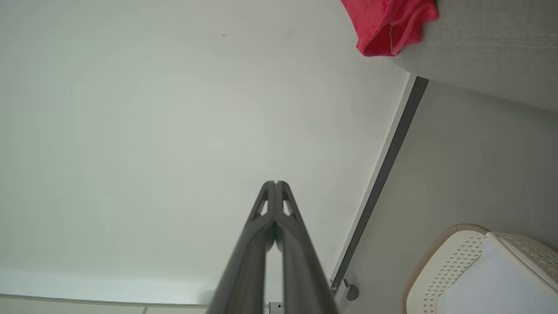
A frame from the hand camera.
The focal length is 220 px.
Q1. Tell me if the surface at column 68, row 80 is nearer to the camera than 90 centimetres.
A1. Yes

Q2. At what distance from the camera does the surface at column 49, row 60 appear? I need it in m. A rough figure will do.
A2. 0.51

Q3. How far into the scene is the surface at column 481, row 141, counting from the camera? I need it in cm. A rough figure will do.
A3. 46

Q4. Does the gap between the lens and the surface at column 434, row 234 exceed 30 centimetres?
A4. Yes

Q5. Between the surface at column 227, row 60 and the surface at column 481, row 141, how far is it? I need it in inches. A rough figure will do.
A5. 25

